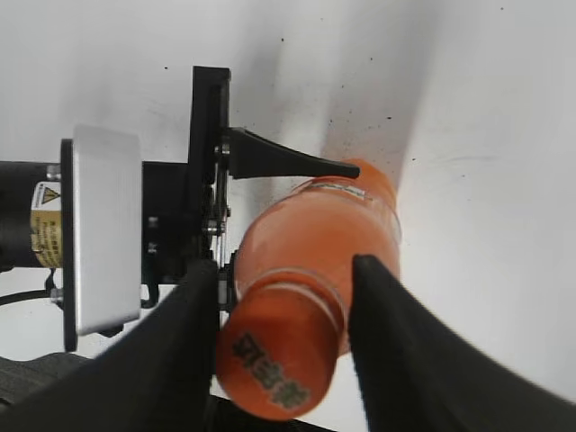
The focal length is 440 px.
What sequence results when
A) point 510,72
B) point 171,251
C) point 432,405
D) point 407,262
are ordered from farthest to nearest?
point 407,262 > point 510,72 > point 171,251 > point 432,405

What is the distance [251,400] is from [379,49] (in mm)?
272

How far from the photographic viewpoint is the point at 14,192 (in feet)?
0.708

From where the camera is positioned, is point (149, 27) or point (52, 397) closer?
point (52, 397)

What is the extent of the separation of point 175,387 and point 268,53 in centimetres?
29.6

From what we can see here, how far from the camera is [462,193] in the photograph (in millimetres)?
318

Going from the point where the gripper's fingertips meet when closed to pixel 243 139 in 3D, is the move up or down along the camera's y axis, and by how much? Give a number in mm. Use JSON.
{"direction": "up", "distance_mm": 55}

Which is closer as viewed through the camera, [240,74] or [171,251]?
[171,251]

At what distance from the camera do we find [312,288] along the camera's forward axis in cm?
10.9

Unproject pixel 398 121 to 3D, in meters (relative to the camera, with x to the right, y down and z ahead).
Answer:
(0.078, -0.056, 0.320)

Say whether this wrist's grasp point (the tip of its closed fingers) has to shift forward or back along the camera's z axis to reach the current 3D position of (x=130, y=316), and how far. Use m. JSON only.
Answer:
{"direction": "forward", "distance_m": 0.043}

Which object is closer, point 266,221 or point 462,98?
point 266,221

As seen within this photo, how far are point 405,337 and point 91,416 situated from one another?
0.052 m

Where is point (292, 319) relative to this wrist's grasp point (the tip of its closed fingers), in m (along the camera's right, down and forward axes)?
(0.002, 0.002, -0.020)

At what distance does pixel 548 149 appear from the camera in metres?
0.301

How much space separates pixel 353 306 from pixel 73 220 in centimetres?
10.1

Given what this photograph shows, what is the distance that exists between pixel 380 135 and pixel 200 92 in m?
0.149

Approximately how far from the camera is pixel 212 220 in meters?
0.217

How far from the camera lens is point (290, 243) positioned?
0.136m

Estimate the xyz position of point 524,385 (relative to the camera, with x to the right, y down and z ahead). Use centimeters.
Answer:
(3.4, 2.7, 6.6)

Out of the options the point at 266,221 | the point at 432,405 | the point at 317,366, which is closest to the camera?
the point at 432,405

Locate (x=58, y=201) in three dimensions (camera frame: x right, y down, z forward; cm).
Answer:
(-11.2, 0.1, 21.4)

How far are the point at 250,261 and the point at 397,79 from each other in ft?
0.722

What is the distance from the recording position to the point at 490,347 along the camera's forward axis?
32.9 centimetres

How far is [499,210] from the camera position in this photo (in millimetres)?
314

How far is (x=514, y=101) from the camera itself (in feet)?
0.989

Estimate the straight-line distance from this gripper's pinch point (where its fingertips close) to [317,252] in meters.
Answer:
0.016
